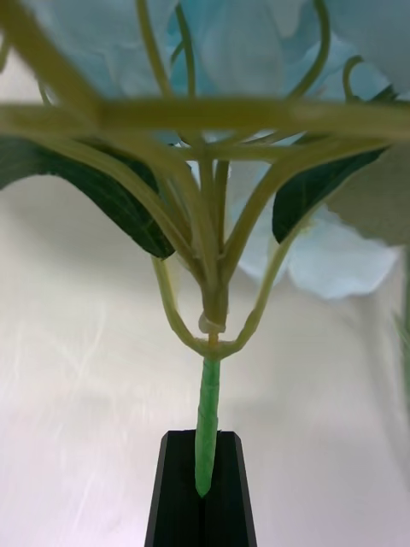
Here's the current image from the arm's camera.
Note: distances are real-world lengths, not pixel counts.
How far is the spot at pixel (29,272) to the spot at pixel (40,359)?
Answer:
around 4cm
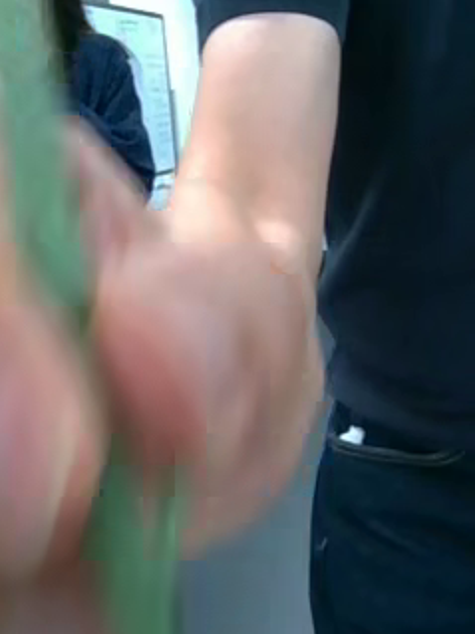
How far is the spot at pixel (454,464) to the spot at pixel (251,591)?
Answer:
around 159cm
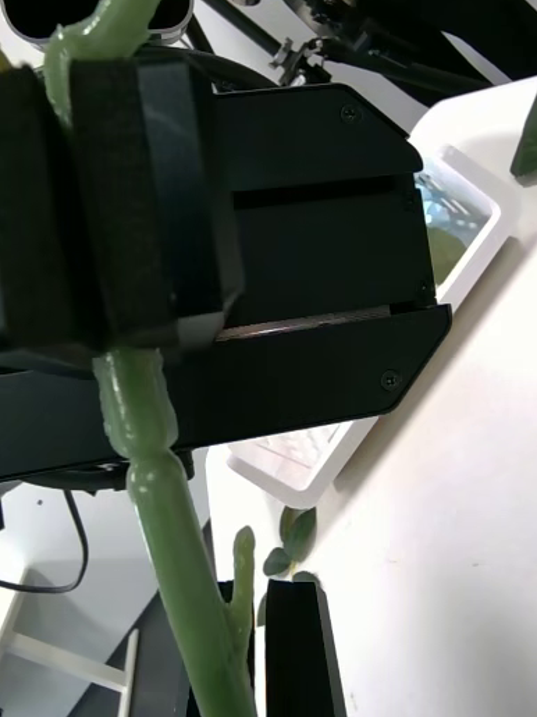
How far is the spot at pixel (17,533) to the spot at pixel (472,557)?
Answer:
around 288cm
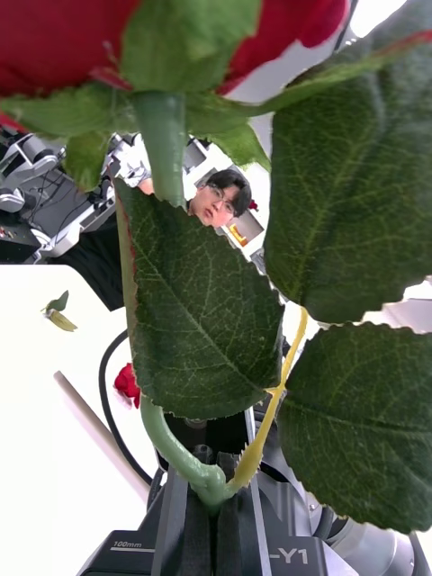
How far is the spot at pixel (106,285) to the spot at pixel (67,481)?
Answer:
around 91cm
